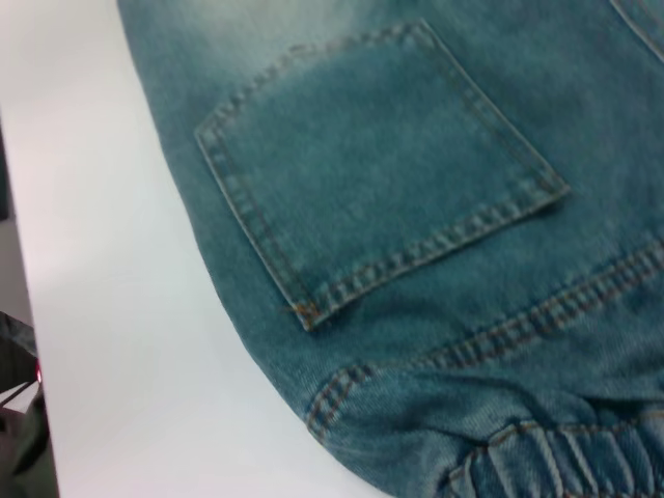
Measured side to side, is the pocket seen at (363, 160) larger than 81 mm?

Yes.

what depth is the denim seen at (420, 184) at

272 mm or so.

